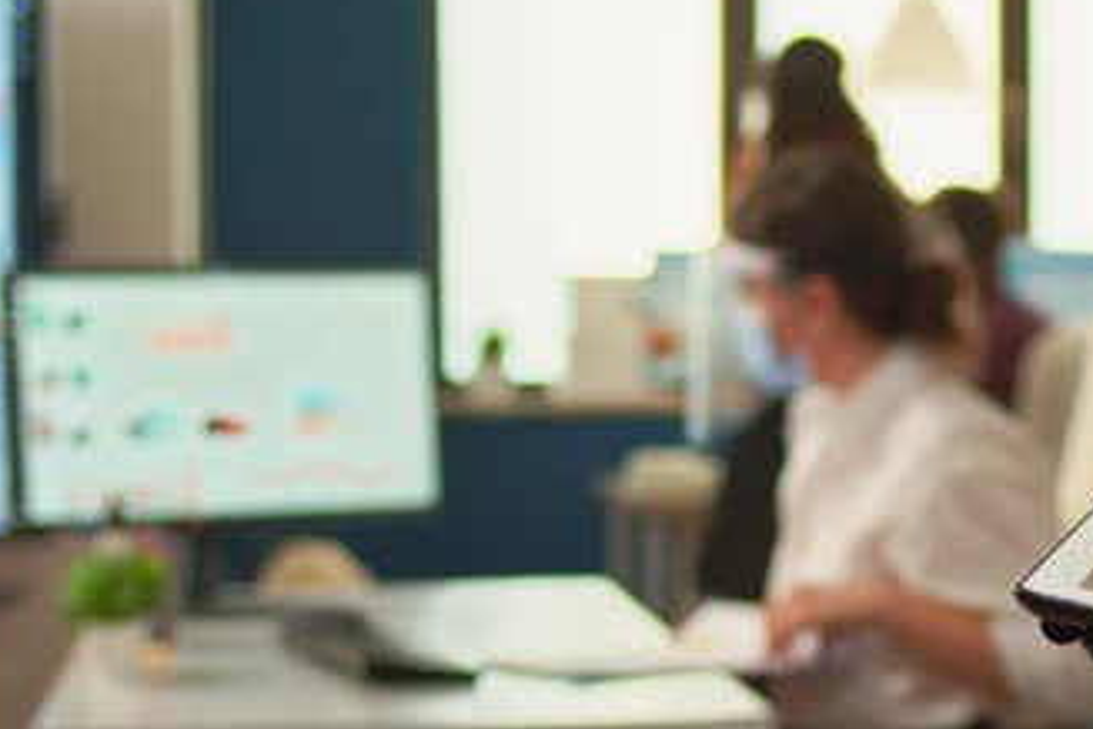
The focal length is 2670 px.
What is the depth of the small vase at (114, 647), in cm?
251.7
